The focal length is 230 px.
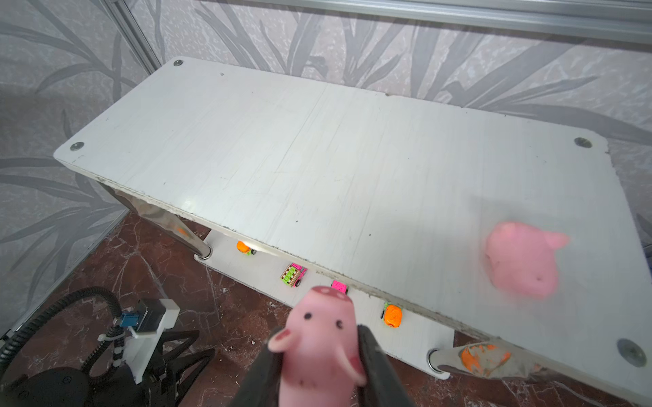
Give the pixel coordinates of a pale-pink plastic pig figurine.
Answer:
[318, 309]

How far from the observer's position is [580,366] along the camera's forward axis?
12.2 centimetres

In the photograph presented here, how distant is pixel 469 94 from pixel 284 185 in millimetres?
381

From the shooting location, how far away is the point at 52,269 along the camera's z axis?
0.585m

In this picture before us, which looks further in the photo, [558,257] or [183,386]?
[183,386]

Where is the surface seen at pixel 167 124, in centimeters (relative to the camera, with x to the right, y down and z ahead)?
(-16.4, -8.3, 25.3)

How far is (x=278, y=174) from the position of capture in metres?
0.206

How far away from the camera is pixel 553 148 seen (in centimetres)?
20.0

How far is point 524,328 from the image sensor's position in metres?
0.133

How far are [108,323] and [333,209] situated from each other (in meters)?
0.595

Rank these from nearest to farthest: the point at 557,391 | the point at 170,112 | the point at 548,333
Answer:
the point at 548,333
the point at 170,112
the point at 557,391

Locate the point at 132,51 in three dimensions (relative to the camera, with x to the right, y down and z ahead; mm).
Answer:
(-483, -377, 601)

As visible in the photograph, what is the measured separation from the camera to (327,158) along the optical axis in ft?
0.695

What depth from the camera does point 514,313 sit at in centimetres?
13.7

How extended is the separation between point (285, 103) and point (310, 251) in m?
0.170

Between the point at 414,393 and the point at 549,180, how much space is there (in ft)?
1.256

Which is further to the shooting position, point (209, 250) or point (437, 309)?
point (209, 250)

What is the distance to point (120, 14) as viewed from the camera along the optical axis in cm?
53.9
